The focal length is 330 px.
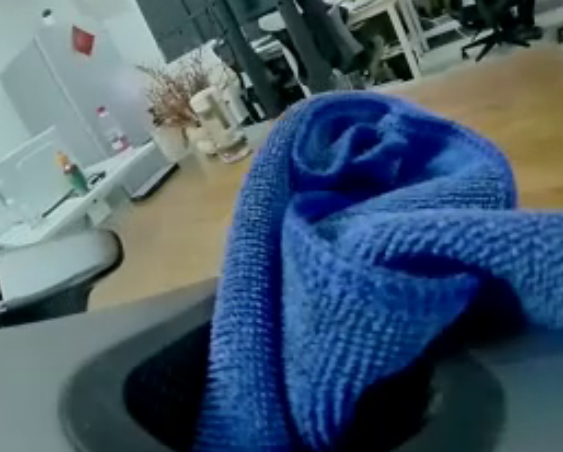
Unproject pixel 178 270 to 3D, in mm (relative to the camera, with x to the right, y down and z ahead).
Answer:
(-144, 67, 476)

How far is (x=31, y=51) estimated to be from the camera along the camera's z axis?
134.5cm

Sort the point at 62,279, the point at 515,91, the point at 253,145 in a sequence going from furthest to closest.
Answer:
the point at 253,145, the point at 515,91, the point at 62,279

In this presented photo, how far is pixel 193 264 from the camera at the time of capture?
469mm

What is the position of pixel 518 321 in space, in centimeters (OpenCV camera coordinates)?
(5.7, 2.7, 7.4)

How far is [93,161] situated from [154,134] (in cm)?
108.7

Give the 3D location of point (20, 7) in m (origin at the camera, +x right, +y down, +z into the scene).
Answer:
(-1.763, -1.274, 1.526)

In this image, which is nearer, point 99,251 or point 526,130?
point 99,251

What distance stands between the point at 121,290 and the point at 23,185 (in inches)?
35.17

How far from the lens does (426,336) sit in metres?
0.08

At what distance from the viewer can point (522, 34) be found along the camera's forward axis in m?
1.78

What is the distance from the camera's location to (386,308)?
7.5 cm

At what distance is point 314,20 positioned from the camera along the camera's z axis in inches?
70.23

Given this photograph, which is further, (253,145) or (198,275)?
(253,145)

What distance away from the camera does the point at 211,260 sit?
456 mm

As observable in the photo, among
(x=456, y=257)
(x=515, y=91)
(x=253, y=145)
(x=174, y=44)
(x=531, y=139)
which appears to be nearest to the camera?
(x=456, y=257)

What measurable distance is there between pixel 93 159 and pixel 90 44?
2.163 ft

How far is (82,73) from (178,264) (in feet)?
5.35

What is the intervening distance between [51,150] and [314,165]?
1369mm

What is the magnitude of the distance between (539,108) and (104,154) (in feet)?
6.08

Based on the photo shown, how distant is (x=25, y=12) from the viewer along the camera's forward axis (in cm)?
155.3

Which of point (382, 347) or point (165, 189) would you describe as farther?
point (165, 189)

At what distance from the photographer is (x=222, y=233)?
1.636 feet
